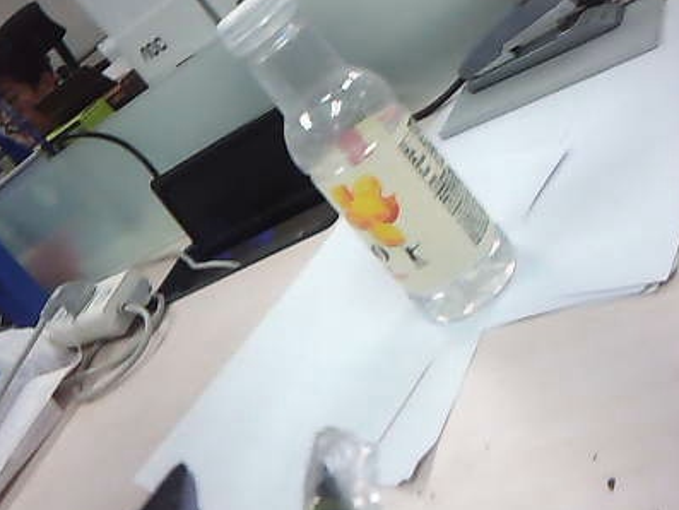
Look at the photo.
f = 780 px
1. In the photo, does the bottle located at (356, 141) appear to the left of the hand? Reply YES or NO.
NO
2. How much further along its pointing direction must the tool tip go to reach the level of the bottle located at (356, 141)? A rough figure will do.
28 centimeters from the fingertips.
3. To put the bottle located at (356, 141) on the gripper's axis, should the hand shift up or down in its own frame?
Move down.
